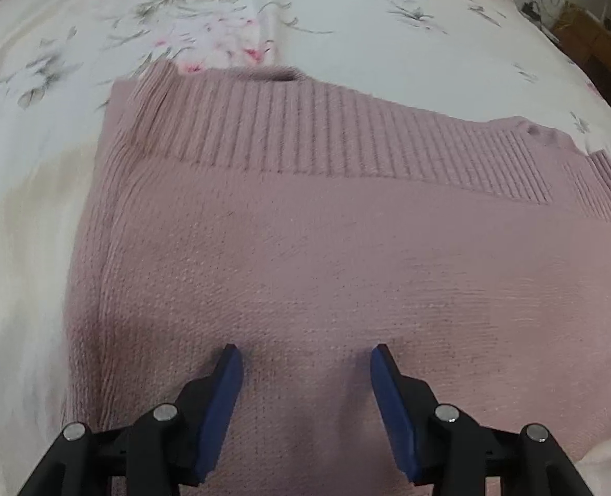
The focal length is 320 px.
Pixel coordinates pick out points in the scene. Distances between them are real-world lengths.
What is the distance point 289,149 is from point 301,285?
0.076 meters

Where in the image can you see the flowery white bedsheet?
(18, 193)

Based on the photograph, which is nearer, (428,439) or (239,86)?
(428,439)

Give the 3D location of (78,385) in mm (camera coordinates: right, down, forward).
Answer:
(-84, 48, 87)

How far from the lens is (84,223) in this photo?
111 mm

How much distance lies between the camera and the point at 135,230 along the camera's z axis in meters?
0.119

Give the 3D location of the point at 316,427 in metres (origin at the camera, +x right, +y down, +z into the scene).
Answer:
(0.004, 0.065, 0.103)

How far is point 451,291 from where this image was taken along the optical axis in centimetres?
13.8

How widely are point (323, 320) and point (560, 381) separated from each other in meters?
0.143

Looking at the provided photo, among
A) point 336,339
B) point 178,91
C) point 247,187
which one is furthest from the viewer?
point 178,91

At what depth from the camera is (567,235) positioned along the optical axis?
18.0 cm

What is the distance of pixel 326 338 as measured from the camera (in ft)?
0.392

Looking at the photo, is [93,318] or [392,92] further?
[392,92]

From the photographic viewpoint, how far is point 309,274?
132mm

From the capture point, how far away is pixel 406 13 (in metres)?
0.351

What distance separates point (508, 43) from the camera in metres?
0.381

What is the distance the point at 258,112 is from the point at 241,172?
0.151ft

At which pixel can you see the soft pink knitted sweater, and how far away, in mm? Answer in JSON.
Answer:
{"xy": [331, 245], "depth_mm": 140}

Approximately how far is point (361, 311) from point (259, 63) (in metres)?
0.207
